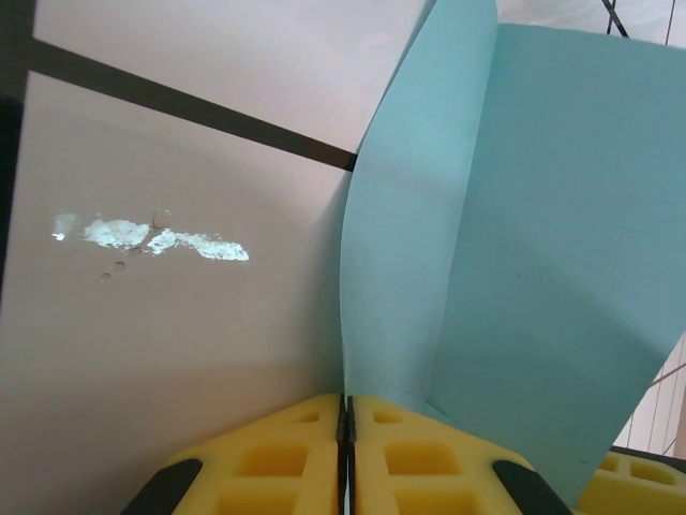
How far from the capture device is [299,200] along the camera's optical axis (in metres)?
0.083

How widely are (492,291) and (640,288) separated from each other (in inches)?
1.33

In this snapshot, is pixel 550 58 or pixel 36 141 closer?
pixel 36 141

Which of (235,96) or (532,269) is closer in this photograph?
(235,96)

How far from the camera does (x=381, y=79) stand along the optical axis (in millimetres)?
93

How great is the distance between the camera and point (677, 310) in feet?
0.301

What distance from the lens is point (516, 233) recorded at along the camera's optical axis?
0.114 metres

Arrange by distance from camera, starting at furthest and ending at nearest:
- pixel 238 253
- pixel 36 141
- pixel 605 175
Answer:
pixel 605 175 → pixel 238 253 → pixel 36 141

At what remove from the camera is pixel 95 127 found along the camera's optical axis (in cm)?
5.7

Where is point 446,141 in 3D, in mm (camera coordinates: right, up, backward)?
(28, 32, -114)

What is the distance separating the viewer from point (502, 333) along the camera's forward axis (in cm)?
11.4

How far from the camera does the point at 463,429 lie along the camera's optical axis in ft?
0.392

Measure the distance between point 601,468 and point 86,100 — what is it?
0.154 meters

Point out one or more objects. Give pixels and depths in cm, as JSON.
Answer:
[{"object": "folded light teal-blue paper sheet", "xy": [536, 236], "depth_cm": 11.0}]

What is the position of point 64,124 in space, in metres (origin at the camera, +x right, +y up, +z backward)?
(-0.036, 0.018, -0.055)

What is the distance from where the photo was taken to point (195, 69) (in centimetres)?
6.6

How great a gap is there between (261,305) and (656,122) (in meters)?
0.096

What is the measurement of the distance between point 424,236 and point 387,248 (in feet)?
0.051
